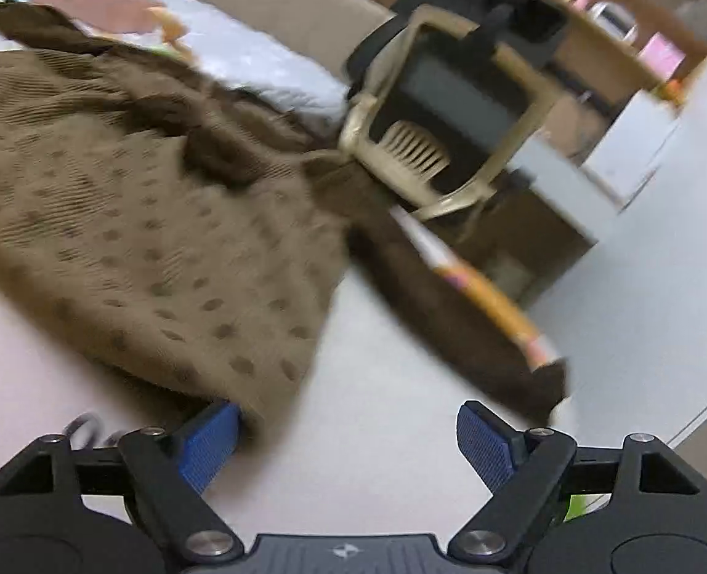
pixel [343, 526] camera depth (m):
0.2
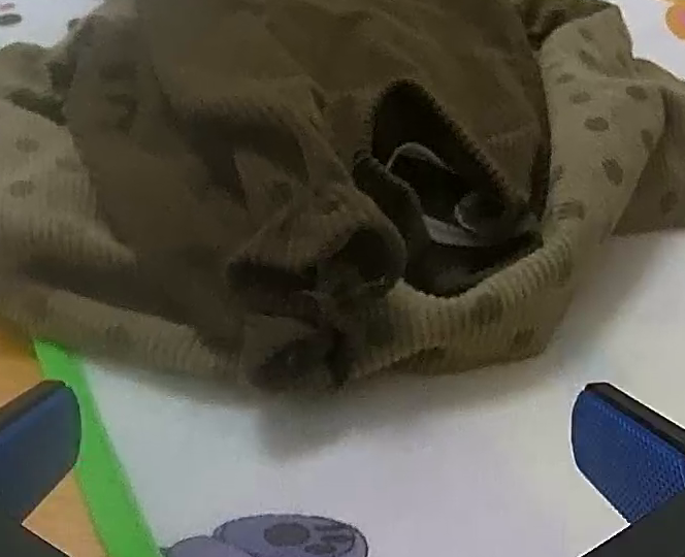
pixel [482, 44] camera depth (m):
0.4
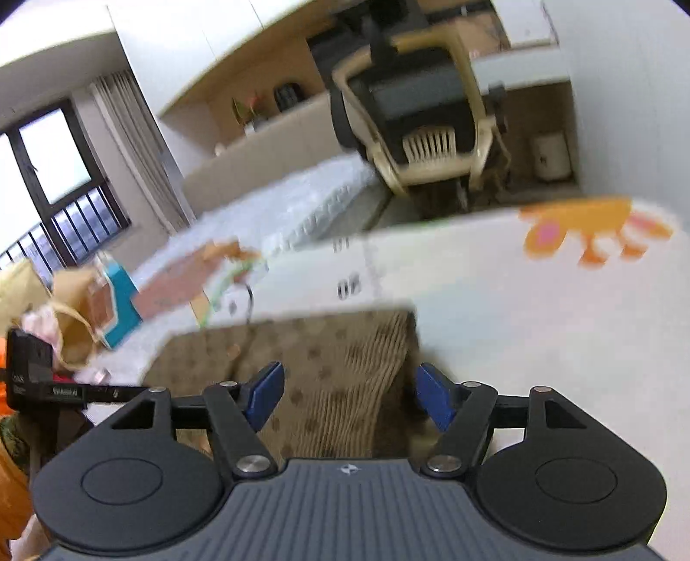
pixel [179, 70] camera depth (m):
1.5
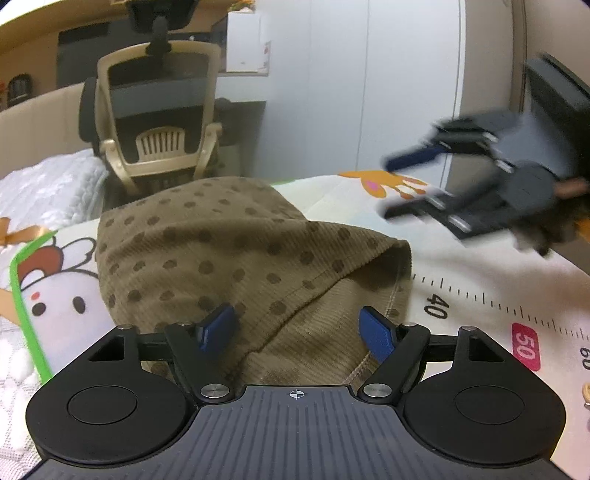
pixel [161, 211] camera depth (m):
0.2
